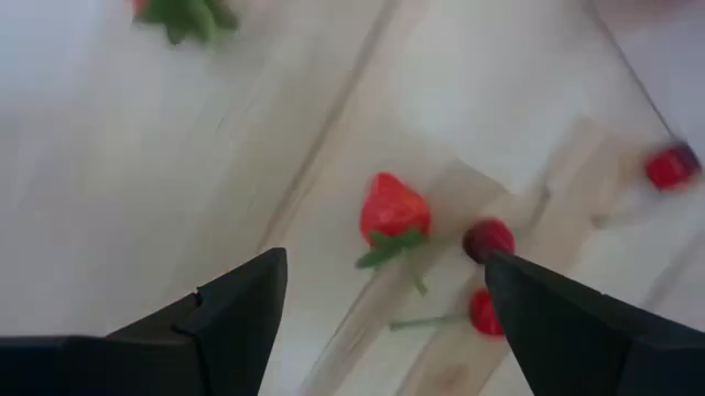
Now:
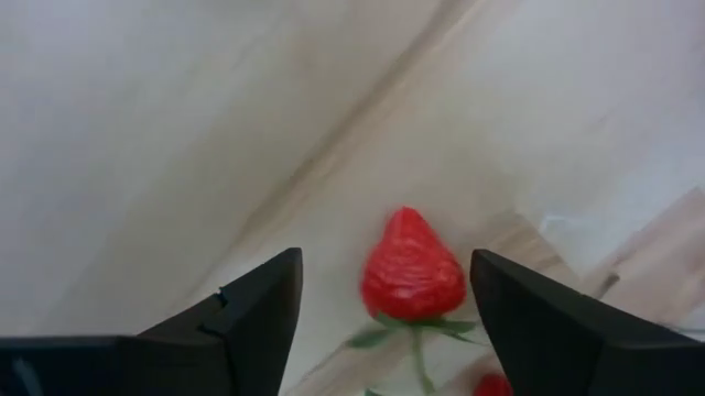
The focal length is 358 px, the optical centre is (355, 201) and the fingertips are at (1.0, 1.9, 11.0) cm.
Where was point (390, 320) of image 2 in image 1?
[381, 239]
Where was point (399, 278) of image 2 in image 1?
[384, 215]
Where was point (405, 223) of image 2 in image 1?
[382, 182]
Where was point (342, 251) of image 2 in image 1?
[343, 209]
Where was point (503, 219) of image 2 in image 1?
[450, 166]
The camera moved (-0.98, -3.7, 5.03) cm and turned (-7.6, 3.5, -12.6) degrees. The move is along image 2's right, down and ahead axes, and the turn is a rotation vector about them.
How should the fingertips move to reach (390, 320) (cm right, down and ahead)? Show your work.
Same point in image 1: (381, 239)
Lens distortion: small
With the camera's turn undone = (381, 239) rotated by (7.6, -3.5, 12.6) degrees = (355, 194)
Disparity in y = 194 - 320 = -126 px
Pixels from centre = 194 - 201 = -7 px
Depth = (focal length * move down - pixels from centre * move ahead) / disparity = (358 * (-3.7) - (-7) * 5.03) / (-126) = (-1324.6 - (-35.21)) / (-126) = -1289.39 / (-126) = 10.2 cm
Right of the camera = (x - centre x) * depth / focal length = (390 - 355) * 10.2 / 358 = 1.0 cm
Down from the camera = (y - centre y) * depth / focal length = (320 - 201) * 10.2 / 358 = 3.4 cm
Offset = (right, down, depth) - fingertips = (1.0, 3.4, 10.2) - (1.0, 1.9, 11.0) = (0.0, 1.5, -0.8) cm
Between the fingers? maybe
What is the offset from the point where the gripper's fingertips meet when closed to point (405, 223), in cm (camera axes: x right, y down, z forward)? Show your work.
Same point in image 1: (382, 182)
Lens distortion: small
With the camera's turn undone = (382, 182) rotated by (7.6, -3.5, 12.6) degrees = (369, 138)
Disparity in y = 138 - 223 = -85 px
Pixels from centre = 138 - 201 = -63 px
Depth = (focal length * move down - pixels from centre * move ahead) / disparity = (358 * (-3.7) - (-63) * 5.03) / (-85) = (-1324.6 - (-316.89)) / (-85) = -1007.71 / (-85) = 11.9 cm
Right of the camera = (x - centre x) * depth / focal length = (405 - 355) * 11.9 / 358 = 1.7 cm
Down from the camera = (y - centre y) * depth / focal length = (223 - 201) * 11.9 / 358 = 0.7 cm
Offset = (right, down, depth) - fingertips = (1.7, 0.7, 11.9) - (1.0, 1.9, 11.0) = (0.7, -1.2, 0.9) cm
Between the fingers? maybe
